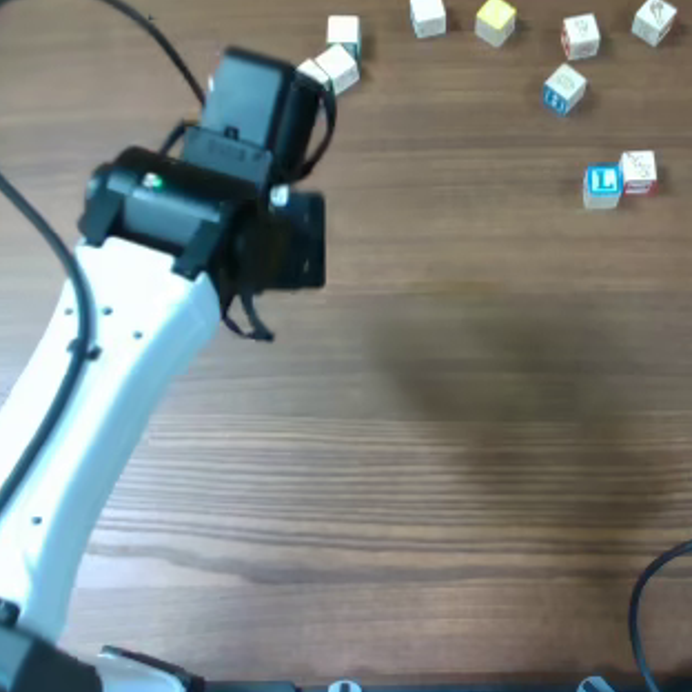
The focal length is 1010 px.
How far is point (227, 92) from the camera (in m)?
0.55
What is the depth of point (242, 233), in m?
0.49
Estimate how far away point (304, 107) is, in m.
0.57
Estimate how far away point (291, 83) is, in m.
0.56
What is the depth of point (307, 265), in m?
0.67
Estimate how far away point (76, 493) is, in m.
0.43
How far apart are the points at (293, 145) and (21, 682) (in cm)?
31.5
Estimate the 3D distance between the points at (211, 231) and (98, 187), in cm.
6.2
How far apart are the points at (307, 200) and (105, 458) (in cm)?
27.4
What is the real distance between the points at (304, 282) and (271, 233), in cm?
14.0
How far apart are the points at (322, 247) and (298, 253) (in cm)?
1.7
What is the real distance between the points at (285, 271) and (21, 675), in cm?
34.1
